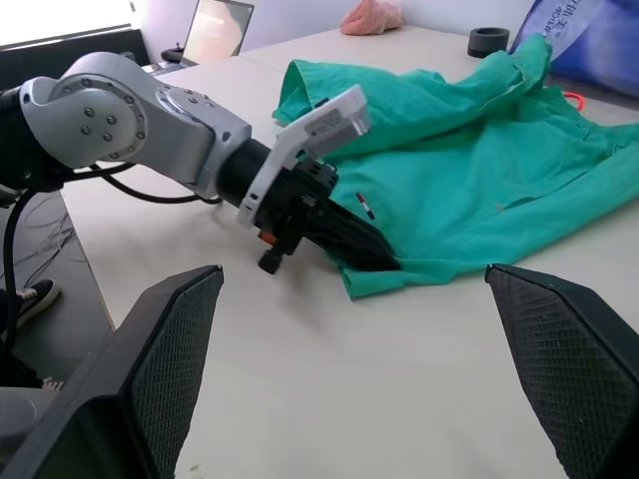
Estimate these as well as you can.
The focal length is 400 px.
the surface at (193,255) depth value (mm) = 301
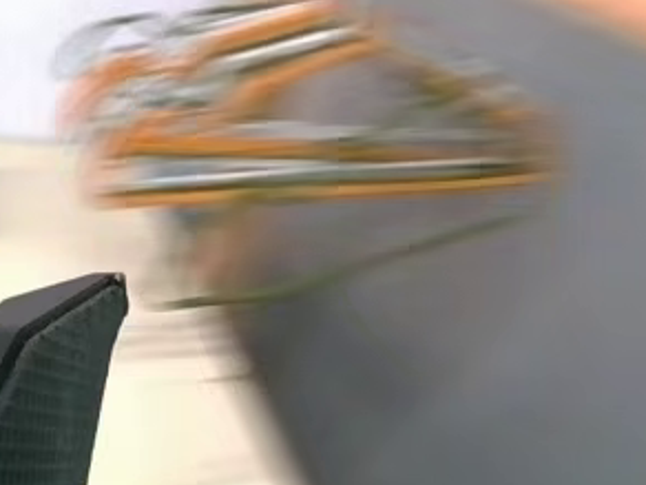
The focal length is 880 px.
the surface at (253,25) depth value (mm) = 525
